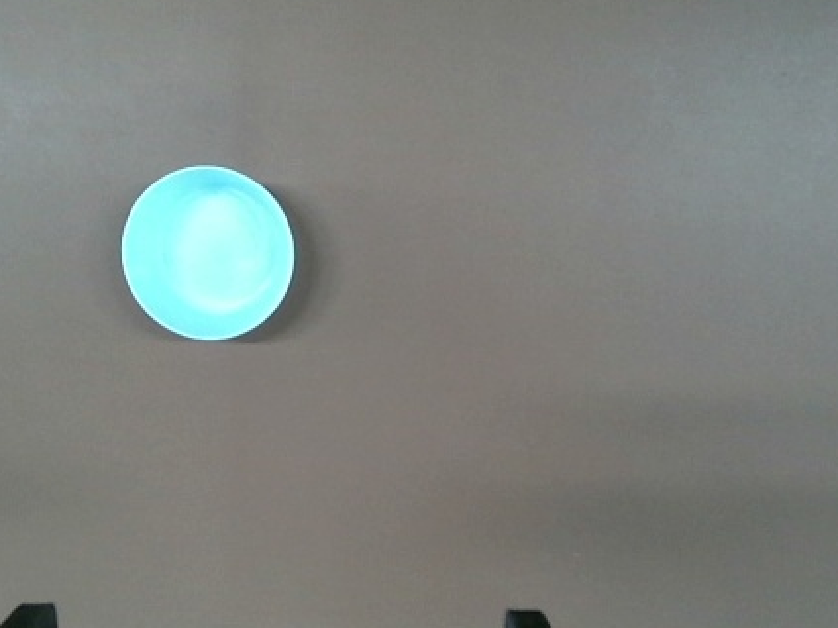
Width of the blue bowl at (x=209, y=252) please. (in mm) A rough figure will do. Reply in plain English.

Measured across, the blue bowl at (x=209, y=252) comes to 123mm.

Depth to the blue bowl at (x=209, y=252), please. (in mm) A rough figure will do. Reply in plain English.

In this image, the depth of the blue bowl at (x=209, y=252) is roughly 563mm.

